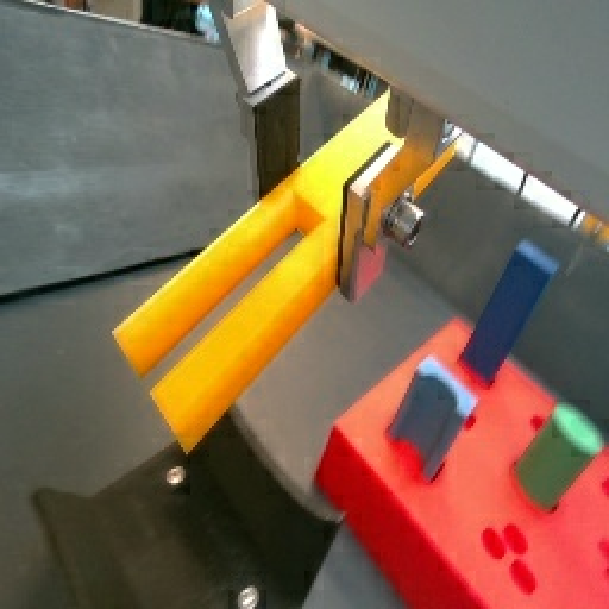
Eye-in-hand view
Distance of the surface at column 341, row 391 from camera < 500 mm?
Yes

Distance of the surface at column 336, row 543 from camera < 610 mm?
Yes

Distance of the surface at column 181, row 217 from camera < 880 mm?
Yes

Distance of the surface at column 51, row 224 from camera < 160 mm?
No

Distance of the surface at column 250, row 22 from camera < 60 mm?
No

